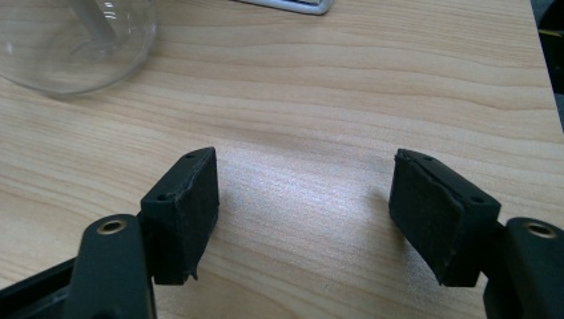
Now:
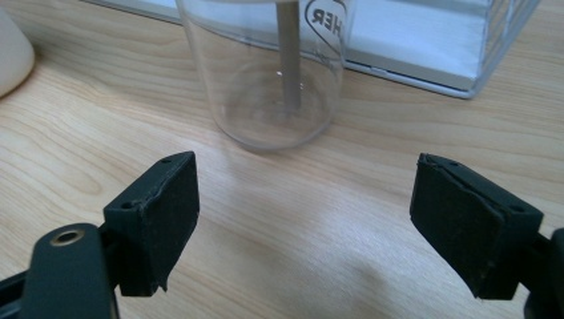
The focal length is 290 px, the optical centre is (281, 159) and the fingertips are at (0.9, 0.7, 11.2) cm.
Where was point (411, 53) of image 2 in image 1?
out of view
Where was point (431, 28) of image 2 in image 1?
out of view
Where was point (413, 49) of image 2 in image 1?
out of view
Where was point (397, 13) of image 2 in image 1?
out of view
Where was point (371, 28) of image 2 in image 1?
out of view
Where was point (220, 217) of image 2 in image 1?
[2, 179]
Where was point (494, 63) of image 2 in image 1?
out of view
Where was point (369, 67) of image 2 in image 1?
out of view
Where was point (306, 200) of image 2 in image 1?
[115, 146]
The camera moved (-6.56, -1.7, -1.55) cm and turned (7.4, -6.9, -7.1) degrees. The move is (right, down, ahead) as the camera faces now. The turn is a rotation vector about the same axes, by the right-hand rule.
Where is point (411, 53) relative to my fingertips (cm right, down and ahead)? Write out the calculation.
In image 1: out of view, so can't triangulate
Estimated depth ≈ 18.2 cm
Right of the camera = (x − centre x) × depth / focal length = (411 − 281) × 18.2 / 290 = 8.2 cm
Down from the camera = (y − centre y) × depth / focal length = (53 − 159) × 18.2 / 290 = -6.7 cm
From the fingertips = (right, down, depth) − fingertips = (8.2, -6.7, 18.2) − (0.9, 0.7, 11.2) = (7.3, -7.4, 7.0) cm
Between the fingers? no
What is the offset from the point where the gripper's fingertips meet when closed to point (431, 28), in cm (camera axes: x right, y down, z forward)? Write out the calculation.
In image 1: out of view, so can't triangulate
Estimated depth ≈ 19.9 cm
Right of the camera ≈ 10.4 cm
Down from the camera ≈ -9.1 cm
From the fingertips = (right, down, depth) − fingertips = (10.4, -9.1, 19.9) − (0.9, 0.7, 11.2) = (9.5, -9.8, 8.7) cm
Between the fingers? no
